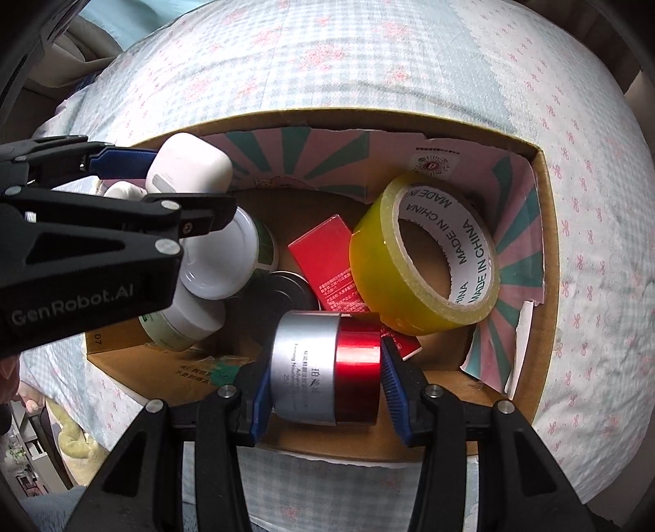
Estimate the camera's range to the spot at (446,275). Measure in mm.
179 millimeters
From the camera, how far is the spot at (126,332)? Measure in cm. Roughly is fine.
17 centimeters
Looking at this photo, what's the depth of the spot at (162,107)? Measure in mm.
235 millimeters
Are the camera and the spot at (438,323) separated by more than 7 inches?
No
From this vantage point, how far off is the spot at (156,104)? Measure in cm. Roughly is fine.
24 centimeters
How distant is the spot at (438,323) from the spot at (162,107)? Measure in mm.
417 millimeters
